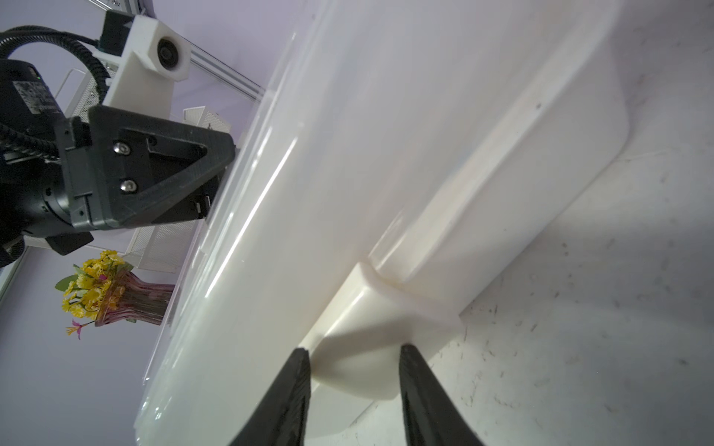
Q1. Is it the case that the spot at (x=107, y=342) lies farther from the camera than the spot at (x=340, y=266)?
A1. yes

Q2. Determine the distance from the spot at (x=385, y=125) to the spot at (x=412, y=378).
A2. approx. 70 millimetres

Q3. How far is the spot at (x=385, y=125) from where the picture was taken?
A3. approx. 63 millimetres

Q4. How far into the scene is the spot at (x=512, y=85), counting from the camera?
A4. approx. 63 millimetres

